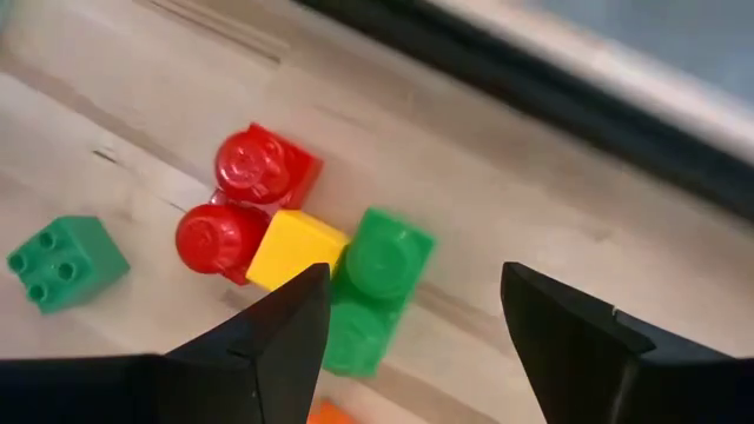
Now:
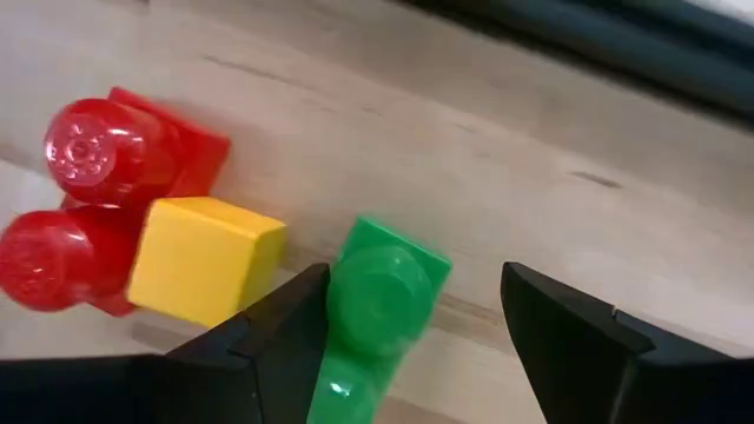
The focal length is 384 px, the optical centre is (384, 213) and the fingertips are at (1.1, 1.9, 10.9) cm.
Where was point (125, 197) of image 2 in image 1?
[260, 198]
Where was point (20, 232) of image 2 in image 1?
[197, 216]
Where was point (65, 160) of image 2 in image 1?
[231, 171]
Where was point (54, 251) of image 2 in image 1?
[215, 232]
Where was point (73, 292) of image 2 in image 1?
[219, 263]
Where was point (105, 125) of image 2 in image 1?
[258, 150]
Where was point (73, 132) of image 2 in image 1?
[238, 152]
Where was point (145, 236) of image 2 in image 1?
[267, 232]
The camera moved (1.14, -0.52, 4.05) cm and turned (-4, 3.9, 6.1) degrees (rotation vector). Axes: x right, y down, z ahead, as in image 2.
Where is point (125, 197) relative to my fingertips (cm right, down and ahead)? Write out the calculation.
In image 1: (260, 198)
Lens distortion: small
Without the rotation = (260, 198) rotated by (4, -3.9, -6.1) degrees = (228, 185)
Parallax in x = 228 − 125 = 103 px
Pixels from centre = 228 − 384 = -156 px
Depth = (focal length × move right − pixels from centre × move ahead) ÷ parallax = (384 × 1.14 − (-156) × 4.05) ÷ 103 = (437.76 − (-631.8)) ÷ 103 = 1069.56 ÷ 103 = 10.4 cm
Right of the camera = (x − centre x) × depth ÷ focal length = (125 − 384) × 10.4 ÷ 384 = -7.0 cm
Down from the camera = (y − centre y) × depth ÷ focal length = (197 − 213) × 10.4 ÷ 384 = -0.4 cm
Offset = (right, down, depth) − fingertips = (-7.0, -0.4, 10.4) − (1.1, 1.9, 10.9) = (-8.1, -2.3, -0.5) cm
Is that point where the fingertips would close? no
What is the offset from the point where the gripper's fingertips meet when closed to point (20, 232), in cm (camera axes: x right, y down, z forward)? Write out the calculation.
In image 1: (197, 216)
Lens distortion: small
Without the rotation = (197, 216) rotated by (4, -3.9, -6.1) degrees = (164, 211)
Parallax in x = 164 − 20 = 144 px
Pixels from centre = 164 − 384 = -220 px
Depth = (focal length × move right − pixels from centre × move ahead) ÷ parallax = (384 × 1.14 − (-220) × 4.05) ÷ 144 = (437.76 − (-891)) ÷ 144 = 1328.76 ÷ 144 = 9.2 cm
Right of the camera = (x − centre x) × depth ÷ focal length = (20 − 384) × 9.2 ÷ 384 = -8.7 cm
Down from the camera = (y − centre y) × depth ÷ focal length = (232 − 213) × 9.2 ÷ 384 = 0.5 cm
Offset = (right, down, depth) − fingertips = (-8.7, 0.5, 9.2) − (1.1, 1.9, 10.9) = (-9.8, -1.4, -1.7) cm
Is that point where the fingertips would close? no
